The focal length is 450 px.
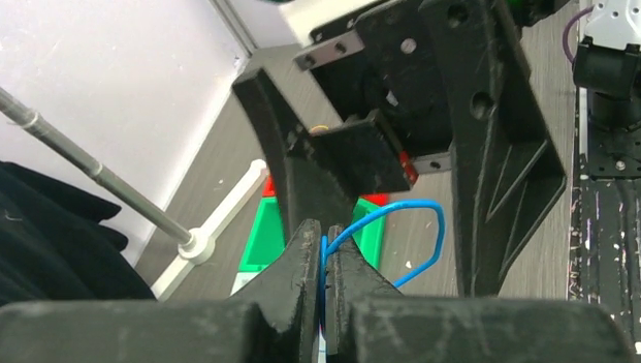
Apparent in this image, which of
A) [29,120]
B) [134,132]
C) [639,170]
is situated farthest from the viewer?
[134,132]

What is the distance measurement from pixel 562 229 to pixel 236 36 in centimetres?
83.9

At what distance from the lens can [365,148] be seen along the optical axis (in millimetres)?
235

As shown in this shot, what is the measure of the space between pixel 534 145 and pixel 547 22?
0.69 m

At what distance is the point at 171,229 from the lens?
70.1 centimetres

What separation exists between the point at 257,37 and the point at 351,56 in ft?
3.09

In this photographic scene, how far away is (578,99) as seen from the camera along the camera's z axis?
2.074ft

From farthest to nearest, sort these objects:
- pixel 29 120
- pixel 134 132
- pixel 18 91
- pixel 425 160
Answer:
pixel 134 132
pixel 18 91
pixel 29 120
pixel 425 160

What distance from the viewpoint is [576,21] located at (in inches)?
27.39

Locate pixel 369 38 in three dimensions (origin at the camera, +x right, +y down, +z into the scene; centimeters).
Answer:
(2.1, -6.0, 18.8)

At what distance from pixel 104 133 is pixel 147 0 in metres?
0.28

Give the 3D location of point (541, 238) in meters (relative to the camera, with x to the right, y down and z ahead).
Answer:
(0.273, 0.070, 0.544)

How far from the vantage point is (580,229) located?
1.740 feet

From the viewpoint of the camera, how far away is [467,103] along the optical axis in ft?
0.52

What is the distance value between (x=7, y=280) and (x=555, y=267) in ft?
1.79

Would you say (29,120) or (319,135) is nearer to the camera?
(319,135)

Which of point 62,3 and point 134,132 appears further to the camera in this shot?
point 134,132

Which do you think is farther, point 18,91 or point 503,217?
point 18,91

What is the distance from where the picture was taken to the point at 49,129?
19.97 inches

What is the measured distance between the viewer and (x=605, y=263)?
496 mm

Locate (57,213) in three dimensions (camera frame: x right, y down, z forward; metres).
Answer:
(-0.365, 0.044, 0.620)

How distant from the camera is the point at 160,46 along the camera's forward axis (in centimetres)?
89.5

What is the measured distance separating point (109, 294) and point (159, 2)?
22.66 inches
